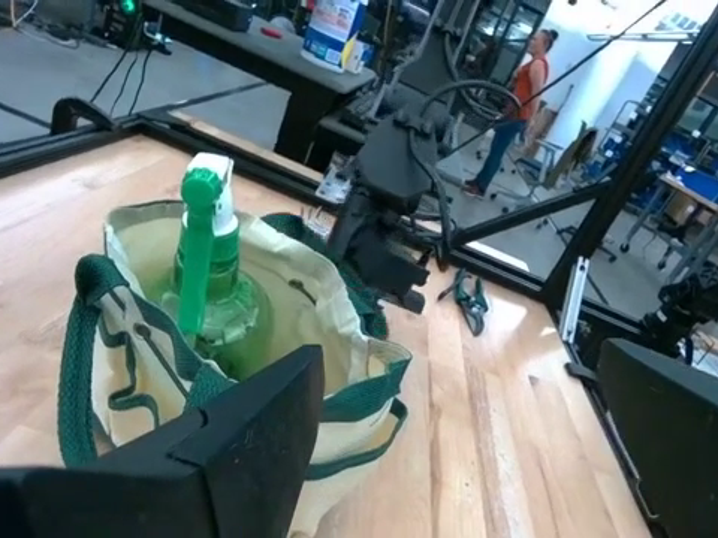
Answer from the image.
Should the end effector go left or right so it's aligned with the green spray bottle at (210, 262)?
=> left
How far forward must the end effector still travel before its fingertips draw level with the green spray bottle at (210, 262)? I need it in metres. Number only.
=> 0.121
